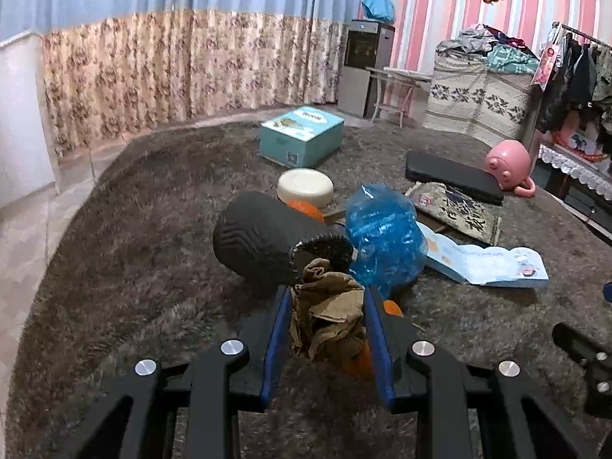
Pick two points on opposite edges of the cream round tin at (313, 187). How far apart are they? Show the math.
Real size ≈ 5.9 cm
Opposite edges: (278, 183), (333, 190)
Apparent size = √((333 - 278)² + (190 - 183)²) = 55 px
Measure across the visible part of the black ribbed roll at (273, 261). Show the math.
Real size ≈ 5.1 cm
Opposite edges: (261, 289), (298, 211)
Apparent size = √((298 - 261)² + (289 - 211)²) = 86 px
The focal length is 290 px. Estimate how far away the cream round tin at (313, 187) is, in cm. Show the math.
Distance = focal length × real size / apparent size = 290 × 5.9 / 55 = 31.1 cm
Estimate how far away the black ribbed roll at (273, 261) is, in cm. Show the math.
Distance = focal length × real size / apparent size = 290 × 5.1 / 86 = 17.2 cm
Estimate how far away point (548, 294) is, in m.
0.217
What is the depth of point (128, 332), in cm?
14.1
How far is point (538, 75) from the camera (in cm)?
136.0
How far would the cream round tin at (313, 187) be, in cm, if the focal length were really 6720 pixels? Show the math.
Distance = focal length × real size / apparent size = 6720 × 5.9 / 55 = 720.9 cm
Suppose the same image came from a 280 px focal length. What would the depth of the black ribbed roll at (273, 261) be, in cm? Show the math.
Distance = focal length × real size / apparent size = 280 × 5.1 / 86 = 16.6 cm
